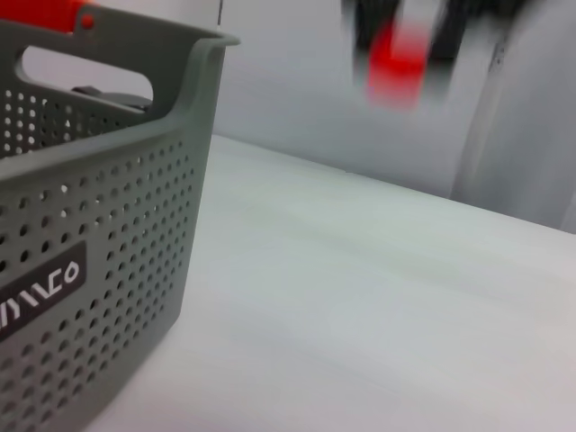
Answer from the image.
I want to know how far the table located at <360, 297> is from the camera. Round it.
I'd say 47 cm.
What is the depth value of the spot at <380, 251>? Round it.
It's about 56 cm away.
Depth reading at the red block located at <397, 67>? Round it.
The camera is 79 cm from the red block located at <397, 67>.
